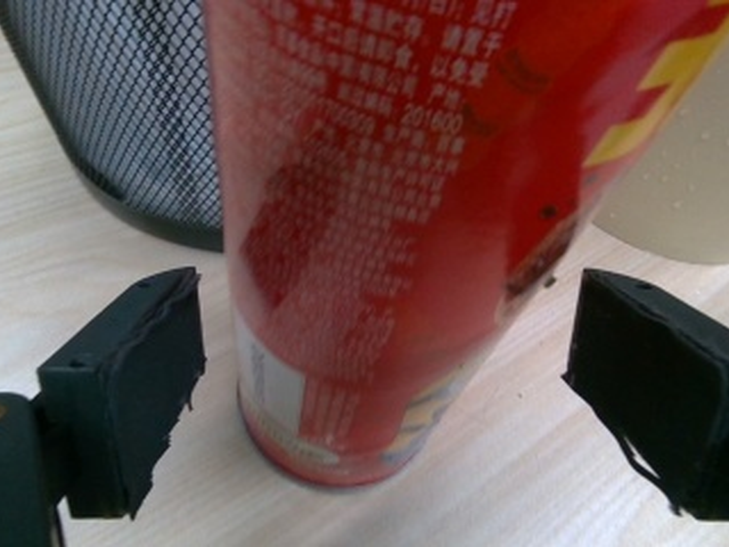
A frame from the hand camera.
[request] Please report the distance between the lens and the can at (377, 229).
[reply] about 6.2 centimetres
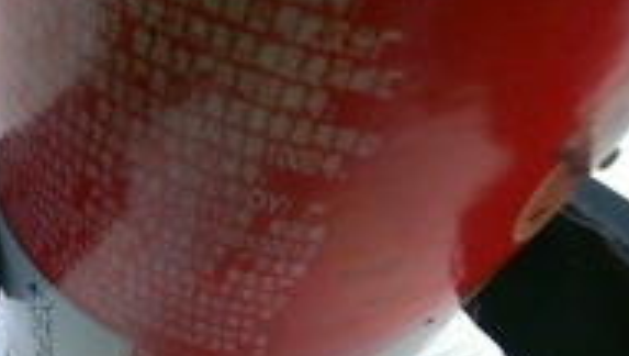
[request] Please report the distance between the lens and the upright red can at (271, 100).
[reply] about 4.2 centimetres
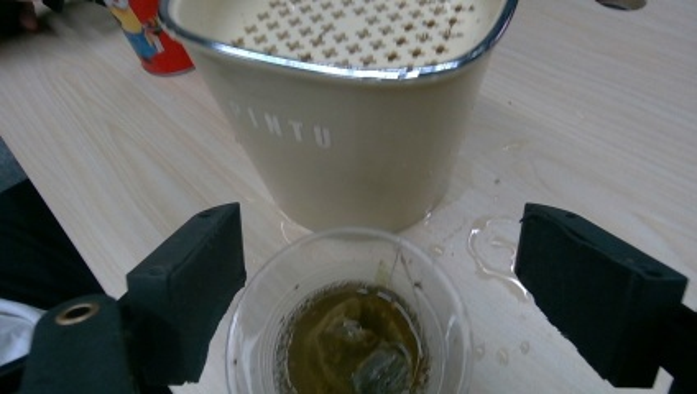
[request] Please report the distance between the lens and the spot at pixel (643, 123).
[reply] about 26.9 centimetres
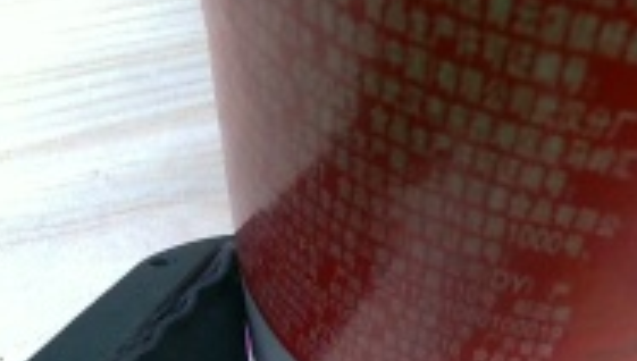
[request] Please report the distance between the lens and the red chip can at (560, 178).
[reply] about 4.1 centimetres
